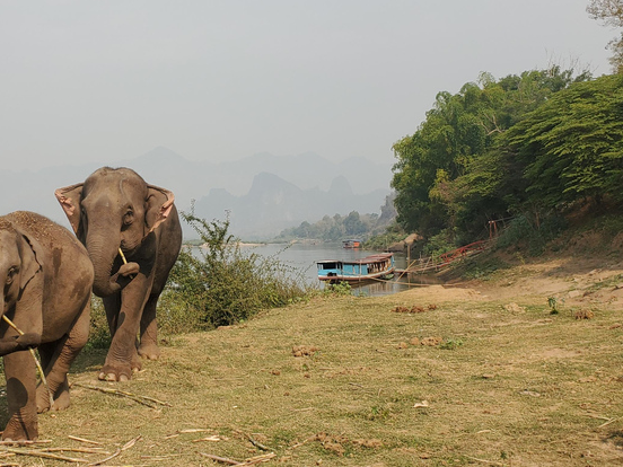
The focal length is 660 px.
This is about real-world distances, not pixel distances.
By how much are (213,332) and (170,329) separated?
1.17 metres

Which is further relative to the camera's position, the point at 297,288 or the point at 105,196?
the point at 297,288

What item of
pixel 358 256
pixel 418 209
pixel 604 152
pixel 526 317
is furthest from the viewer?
pixel 358 256

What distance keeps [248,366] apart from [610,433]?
4.78 meters

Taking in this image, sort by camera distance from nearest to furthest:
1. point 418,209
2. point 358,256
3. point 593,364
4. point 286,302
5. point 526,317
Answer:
point 593,364
point 526,317
point 286,302
point 418,209
point 358,256

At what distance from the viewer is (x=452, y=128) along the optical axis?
4968 cm

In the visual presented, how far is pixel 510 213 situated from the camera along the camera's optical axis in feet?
129

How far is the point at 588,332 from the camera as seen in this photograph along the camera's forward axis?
8.99 metres

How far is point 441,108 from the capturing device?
53830 mm

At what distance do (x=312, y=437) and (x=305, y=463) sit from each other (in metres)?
0.58

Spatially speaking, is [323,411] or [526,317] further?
[526,317]

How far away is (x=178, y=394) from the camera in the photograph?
23.2ft

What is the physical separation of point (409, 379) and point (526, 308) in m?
5.78

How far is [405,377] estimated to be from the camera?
737 centimetres

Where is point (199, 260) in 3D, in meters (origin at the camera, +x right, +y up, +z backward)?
(-2.54, -0.60, -15.00)

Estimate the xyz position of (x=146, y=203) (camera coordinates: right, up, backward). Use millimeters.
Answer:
(-2066, 375, -8323)

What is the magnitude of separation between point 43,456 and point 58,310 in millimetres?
1401

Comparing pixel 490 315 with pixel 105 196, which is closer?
pixel 105 196

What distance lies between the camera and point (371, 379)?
7384 mm

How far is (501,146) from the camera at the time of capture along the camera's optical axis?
33467 millimetres

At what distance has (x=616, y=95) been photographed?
26543 mm

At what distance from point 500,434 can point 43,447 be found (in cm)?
355

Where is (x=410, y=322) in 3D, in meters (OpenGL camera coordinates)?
(1.75, -1.57, -11.53)
